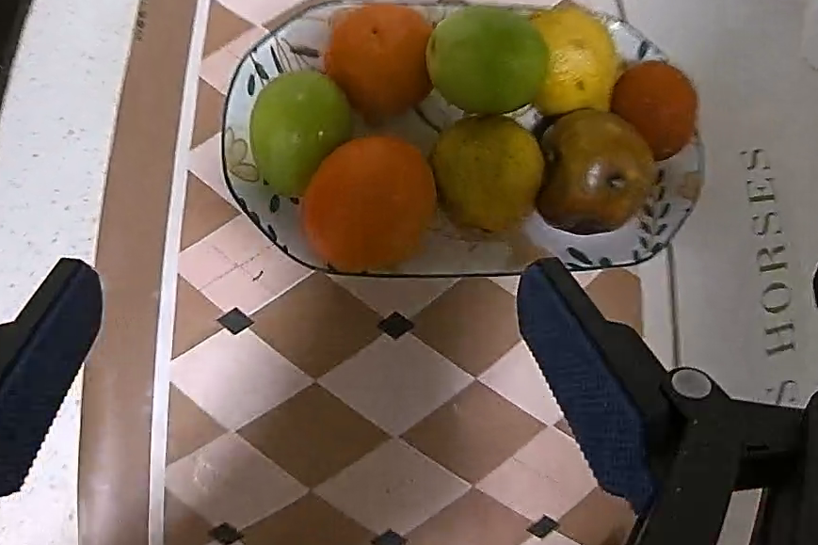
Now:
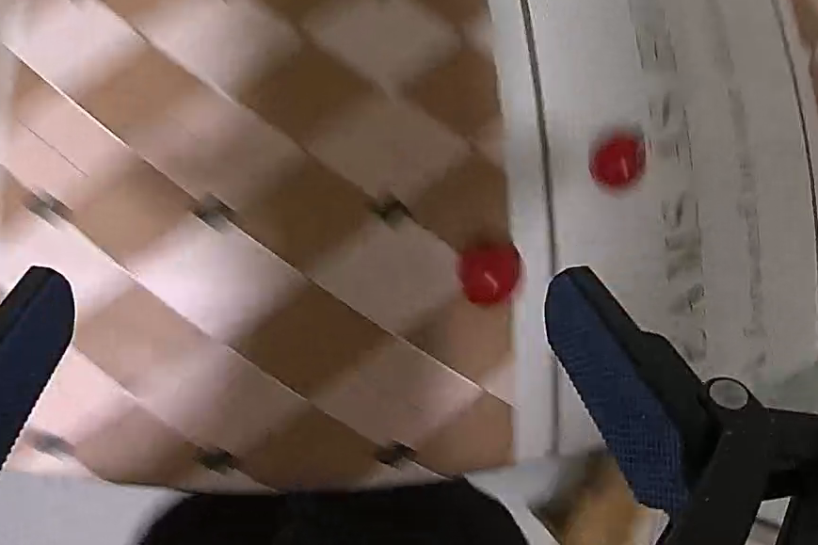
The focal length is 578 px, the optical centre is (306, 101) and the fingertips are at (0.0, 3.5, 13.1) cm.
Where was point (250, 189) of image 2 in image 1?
[424, 521]
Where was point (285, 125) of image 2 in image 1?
[463, 472]
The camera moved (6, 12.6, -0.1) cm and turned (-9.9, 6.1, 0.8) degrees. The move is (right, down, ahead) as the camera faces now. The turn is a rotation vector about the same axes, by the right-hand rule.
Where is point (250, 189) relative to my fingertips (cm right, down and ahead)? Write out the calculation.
Same point in image 1: (424, 521)
Lens distortion: too large to triangulate
Depth ≈ 26.9 cm
Right of the camera = (x − centre x) × depth ÷ focal length = (250 − 306) × 26.9 ÷ 578 = -2.6 cm
Down from the camera = (y − centre y) × depth ÷ focal length = (189 − 101) × 26.9 ÷ 578 = 4.1 cm
From the fingertips = (right, down, depth) − fingertips = (-2.6, 4.1, 26.9) − (0.0, 3.5, 13.1) = (-2.6, 0.6, 13.8) cm
If I closed now, would that point be between the fingertips? no
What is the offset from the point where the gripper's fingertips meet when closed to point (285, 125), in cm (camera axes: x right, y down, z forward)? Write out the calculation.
Same point in image 1: (463, 472)
Lens distortion: too large to triangulate
Depth ≈ 27.8 cm
Right of the camera = (x − centre x) × depth ÷ focal length = (285 − 306) × 27.8 ÷ 578 = -1.0 cm
Down from the camera = (y − centre y) × depth ÷ focal length = (125 − 101) × 27.8 ÷ 578 = 1.2 cm
From the fingertips = (right, down, depth) − fingertips = (-1.0, 1.2, 27.8) − (0.0, 3.5, 13.1) = (-1.0, -2.3, 14.7) cm
If I closed now, would that point be between the fingertips? no
